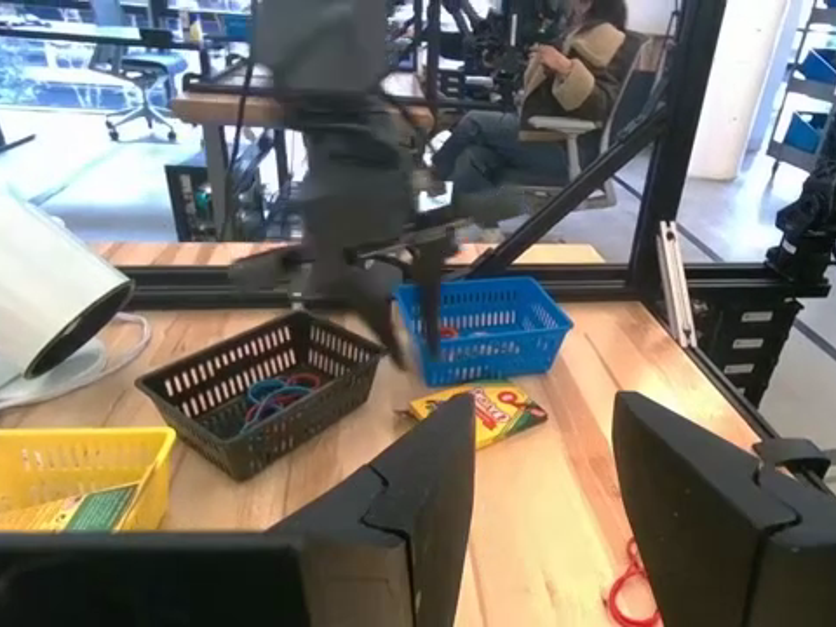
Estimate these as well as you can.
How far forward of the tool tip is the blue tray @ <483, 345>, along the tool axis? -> 37.6 cm
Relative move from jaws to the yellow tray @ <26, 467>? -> 31.2 cm left, 15.5 cm down, 20.4 cm forward
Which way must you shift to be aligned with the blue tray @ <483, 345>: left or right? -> Left
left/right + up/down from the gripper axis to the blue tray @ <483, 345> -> 2.7 cm left, 14.2 cm down
